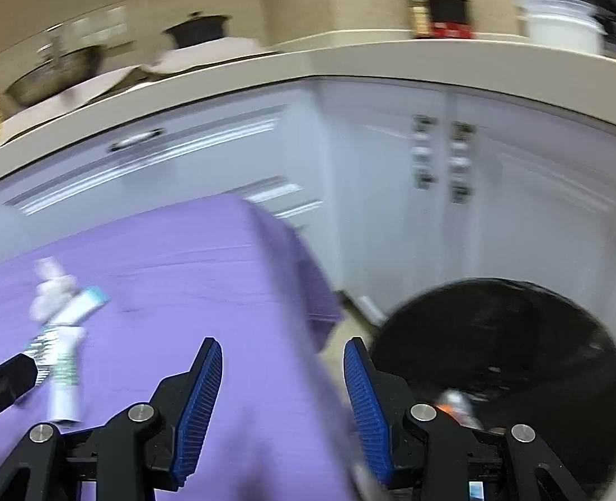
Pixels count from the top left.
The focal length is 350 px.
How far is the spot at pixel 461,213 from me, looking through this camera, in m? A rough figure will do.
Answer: 0.49 metres
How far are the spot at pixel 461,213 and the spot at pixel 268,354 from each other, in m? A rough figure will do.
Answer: 0.40 metres
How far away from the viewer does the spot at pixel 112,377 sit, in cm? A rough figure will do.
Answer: 20 centimetres
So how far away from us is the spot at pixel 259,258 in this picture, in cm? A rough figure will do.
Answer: 31 centimetres
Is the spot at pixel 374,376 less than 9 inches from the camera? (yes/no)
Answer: yes
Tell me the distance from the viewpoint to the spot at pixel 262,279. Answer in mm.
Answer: 283 millimetres
